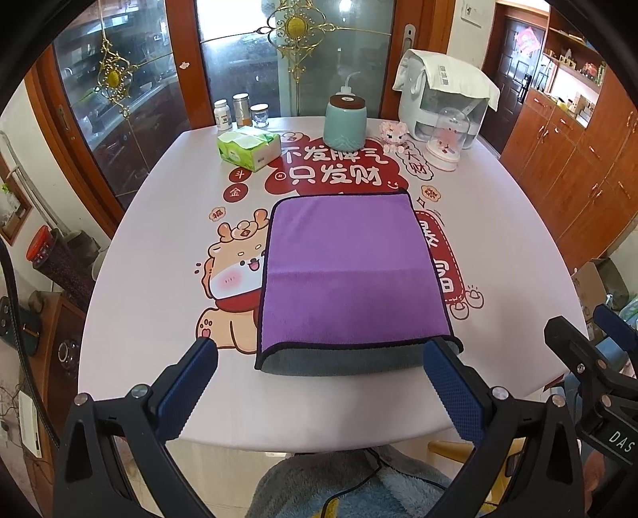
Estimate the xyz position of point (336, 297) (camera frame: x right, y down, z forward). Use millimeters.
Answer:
(28, 41, 367)

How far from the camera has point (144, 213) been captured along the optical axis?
1.549 feet

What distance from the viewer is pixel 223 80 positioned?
1.945 feet

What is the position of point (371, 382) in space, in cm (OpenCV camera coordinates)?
(7.3, 15.3, 30.4)

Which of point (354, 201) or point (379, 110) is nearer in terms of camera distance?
point (354, 201)

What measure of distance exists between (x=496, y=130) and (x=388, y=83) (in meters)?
2.721

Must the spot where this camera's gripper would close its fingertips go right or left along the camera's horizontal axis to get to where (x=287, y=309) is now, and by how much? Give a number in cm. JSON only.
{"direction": "left", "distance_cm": 4.4}

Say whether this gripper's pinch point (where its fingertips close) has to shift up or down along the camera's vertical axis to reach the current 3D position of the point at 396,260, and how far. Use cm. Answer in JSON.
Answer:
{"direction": "up", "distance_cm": 5.1}

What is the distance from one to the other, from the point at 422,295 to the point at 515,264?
0.278 m

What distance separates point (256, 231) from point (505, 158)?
2.502 metres

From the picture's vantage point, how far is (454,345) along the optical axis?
0.999 feet

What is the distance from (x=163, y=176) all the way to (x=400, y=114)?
75.6 cm

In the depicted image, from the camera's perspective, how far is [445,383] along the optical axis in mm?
85

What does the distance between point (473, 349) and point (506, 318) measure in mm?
107

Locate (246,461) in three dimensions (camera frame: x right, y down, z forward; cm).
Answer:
(-30.4, 82.2, 78.3)

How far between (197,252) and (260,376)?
25.2 cm

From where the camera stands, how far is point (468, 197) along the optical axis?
0.515 m

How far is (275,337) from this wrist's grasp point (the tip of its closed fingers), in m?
0.216

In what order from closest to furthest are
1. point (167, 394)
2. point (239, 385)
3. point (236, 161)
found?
point (167, 394) → point (239, 385) → point (236, 161)

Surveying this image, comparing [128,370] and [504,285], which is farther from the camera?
[504,285]

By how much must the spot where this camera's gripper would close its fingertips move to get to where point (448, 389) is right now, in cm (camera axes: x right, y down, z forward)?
(5.4, 1.4, -4.9)

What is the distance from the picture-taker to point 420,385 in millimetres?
298

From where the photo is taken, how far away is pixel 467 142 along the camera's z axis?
0.631 meters

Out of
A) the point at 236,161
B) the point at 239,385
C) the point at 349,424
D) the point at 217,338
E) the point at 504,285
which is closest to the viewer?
the point at 349,424

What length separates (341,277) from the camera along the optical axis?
15.10 inches

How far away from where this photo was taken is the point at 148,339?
321mm

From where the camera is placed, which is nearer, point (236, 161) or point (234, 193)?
point (234, 193)
